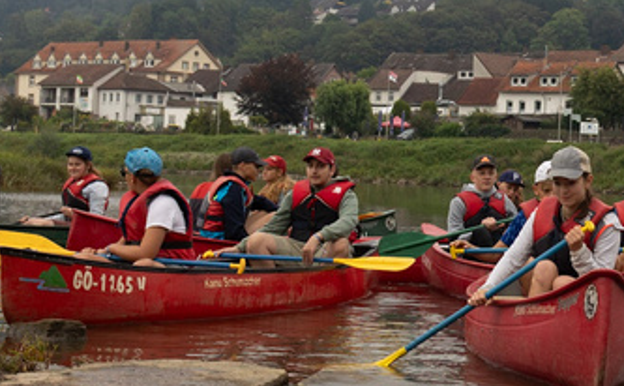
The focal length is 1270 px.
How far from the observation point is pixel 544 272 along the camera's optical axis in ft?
33.8

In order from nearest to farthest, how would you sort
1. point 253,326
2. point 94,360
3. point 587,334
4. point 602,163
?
point 587,334
point 94,360
point 253,326
point 602,163

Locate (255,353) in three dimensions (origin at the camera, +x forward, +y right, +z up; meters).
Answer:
(12.20, -0.51, -1.49)

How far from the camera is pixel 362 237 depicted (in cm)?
1902

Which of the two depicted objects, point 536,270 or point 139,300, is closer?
point 536,270

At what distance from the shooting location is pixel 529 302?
10266 millimetres

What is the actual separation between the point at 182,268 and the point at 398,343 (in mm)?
2349

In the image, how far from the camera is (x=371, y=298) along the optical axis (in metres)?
17.4

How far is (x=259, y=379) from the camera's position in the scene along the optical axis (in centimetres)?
883

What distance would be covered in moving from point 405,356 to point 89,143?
64.7 metres

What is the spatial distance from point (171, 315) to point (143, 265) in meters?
0.70

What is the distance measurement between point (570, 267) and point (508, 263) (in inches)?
22.0

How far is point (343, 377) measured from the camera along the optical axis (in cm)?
1045

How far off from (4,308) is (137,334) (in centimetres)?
129

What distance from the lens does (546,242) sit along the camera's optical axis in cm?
1039

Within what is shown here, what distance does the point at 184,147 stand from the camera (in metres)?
76.1

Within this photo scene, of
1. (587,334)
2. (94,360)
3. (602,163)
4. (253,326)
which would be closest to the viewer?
(587,334)

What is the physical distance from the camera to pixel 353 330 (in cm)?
1413

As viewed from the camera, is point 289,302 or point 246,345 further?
point 289,302

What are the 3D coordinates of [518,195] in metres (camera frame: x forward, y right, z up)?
(18.41, 2.99, -0.05)

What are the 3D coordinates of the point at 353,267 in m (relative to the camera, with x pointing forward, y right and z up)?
(15.60, 0.51, -0.90)

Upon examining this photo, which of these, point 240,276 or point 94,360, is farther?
point 240,276

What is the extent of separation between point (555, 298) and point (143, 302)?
5001mm
